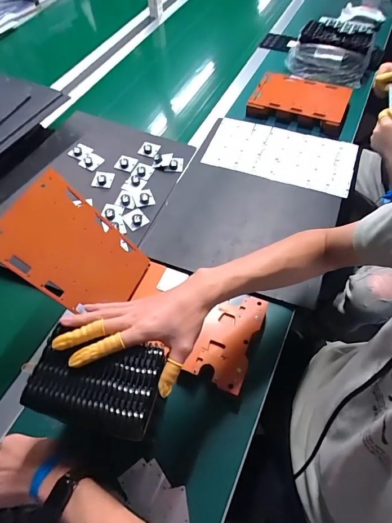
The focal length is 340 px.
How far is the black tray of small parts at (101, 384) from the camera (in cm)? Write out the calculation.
Edge pixels: (34, 367), (158, 398)
Real size ~ 14.7 cm
Size in pixels = sqrt((158 - 34)**2 + (398 - 367)**2) = 128 px
Distance from the camera = focal length * real size / size in pixels = 340 * 14.7 / 128 = 39.0 cm
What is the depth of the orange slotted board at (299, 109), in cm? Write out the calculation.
Edge pixels: (254, 90), (346, 114)
Real size ~ 26.3 cm
Size in pixels = sqrt((346 - 254)**2 + (114 - 90)**2) = 95 px
Distance from the camera = focal length * real size / size in pixels = 340 * 26.3 / 95 = 94.1 cm
